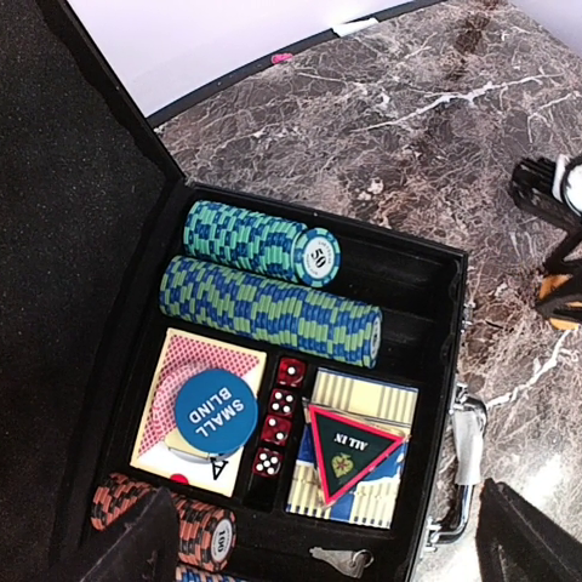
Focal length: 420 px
(1) What lateral offset separates the blue button from the gripper's fingertips?
Solution: 6.0 cm left
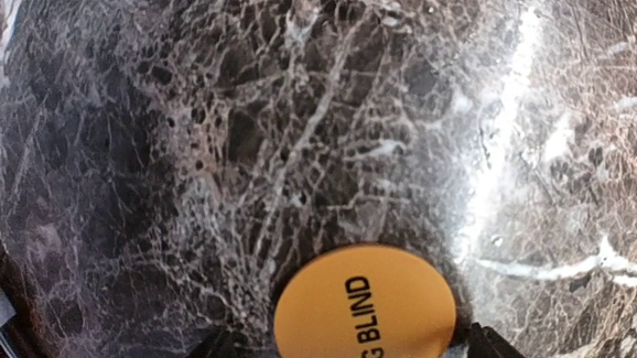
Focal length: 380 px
(2) What lateral offset separates the orange button from the gripper's fingertips?
Solution: 0.4 cm right
